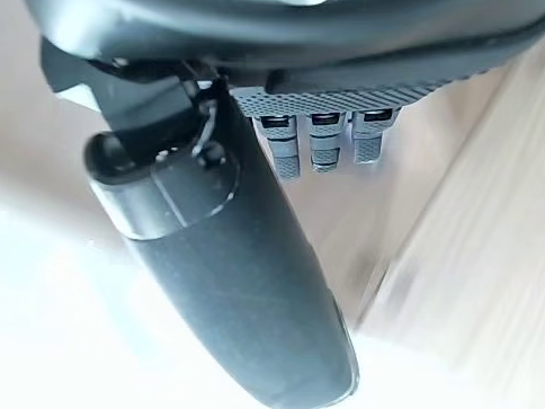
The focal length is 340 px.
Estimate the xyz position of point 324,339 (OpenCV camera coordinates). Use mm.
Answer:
(11, 29, 72)

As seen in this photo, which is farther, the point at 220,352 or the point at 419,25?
the point at 220,352

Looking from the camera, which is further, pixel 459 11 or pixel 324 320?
pixel 324 320

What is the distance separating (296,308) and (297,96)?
45mm

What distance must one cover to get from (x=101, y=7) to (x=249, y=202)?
3.4 cm

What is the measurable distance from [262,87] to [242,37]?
1.5cm

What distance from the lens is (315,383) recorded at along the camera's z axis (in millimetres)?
75

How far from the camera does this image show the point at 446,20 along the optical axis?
0.05 metres

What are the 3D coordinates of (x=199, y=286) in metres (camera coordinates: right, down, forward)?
(-0.013, 0.014, 0.061)

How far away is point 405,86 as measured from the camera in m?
0.06

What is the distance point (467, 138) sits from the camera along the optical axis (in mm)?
501

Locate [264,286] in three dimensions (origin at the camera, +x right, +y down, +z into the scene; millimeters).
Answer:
(-2, 15, 63)

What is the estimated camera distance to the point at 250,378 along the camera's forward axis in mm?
73

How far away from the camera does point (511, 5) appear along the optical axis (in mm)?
45

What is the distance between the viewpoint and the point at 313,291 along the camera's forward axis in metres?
0.07

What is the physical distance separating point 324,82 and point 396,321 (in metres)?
0.45

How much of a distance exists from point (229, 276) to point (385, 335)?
1.451ft

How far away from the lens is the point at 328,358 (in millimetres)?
74

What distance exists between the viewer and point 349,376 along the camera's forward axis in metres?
0.08
